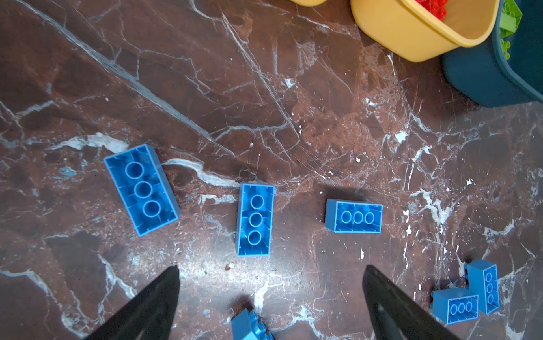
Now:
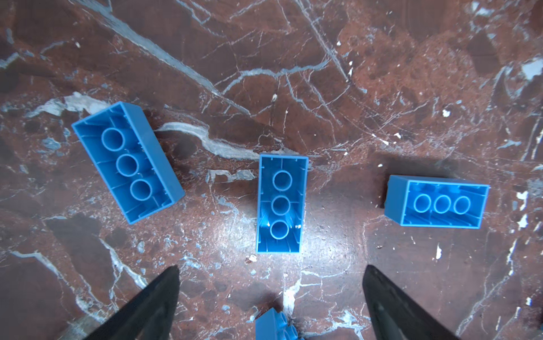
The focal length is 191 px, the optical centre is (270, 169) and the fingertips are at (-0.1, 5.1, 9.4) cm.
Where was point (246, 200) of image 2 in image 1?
[228, 218]
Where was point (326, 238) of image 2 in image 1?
[286, 246]
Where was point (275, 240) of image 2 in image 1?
[250, 247]
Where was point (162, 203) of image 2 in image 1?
[167, 219]
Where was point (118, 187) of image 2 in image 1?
[132, 207]
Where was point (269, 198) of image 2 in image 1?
[248, 214]
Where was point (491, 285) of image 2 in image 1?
[396, 276]
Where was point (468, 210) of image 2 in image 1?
[373, 221]
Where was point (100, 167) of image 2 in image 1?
[121, 191]
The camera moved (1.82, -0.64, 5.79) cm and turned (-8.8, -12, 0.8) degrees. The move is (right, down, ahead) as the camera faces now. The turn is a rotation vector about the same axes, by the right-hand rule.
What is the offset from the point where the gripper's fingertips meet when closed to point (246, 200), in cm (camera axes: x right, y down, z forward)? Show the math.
In image 1: (228, 218)
Lens distortion: small
Corrected for the turn = (228, 218) rotated by (8.8, 12, -0.8) degrees = (270, 187)
Disparity in x = 270 - 246 = 24 px
Pixels from centre = 270 - 270 = 0 px
Depth = (focal length · move right - pixels from centre · move ahead) / disparity = (191 · 1.82 - 0 · 5.79) / 24 = (347.62 - 0) / 24 = 347.62 / 24 = 14.5 cm
Right of the camera ≈ -1.8 cm
Down from the camera ≈ 2.2 cm
From the fingertips = (right, down, depth) - fingertips = (-1.8, 2.2, 14.5) - (-0.1, 5.1, 9.4) = (-1.7, -2.9, 5.1) cm
Would closing now pinch that exact spot? no
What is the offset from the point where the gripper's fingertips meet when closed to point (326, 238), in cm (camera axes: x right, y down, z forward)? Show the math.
In image 1: (286, 246)
Lens distortion: small
Corrected for the turn = (286, 246) rotated by (8.8, 12, -0.8) degrees = (327, 215)
Disparity in y = 215 - 238 = -23 px
Pixels from centre = 215 - 169 = 46 px
Depth = (focal length · move down - pixels from centre · move ahead) / disparity = (191 · (-0.64) - 46 · 5.79) / (-23) = (-122.24 - 266.34) / (-23) = -388.58 / (-23) = 16.9 cm
Right of the camera ≈ 4.9 cm
Down from the camera ≈ 5.8 cm
From the fingertips = (right, down, depth) - fingertips = (4.9, 5.8, 16.9) - (-0.1, 5.1, 9.4) = (5.0, 0.7, 7.5) cm
Would closing now pinch that exact spot? no
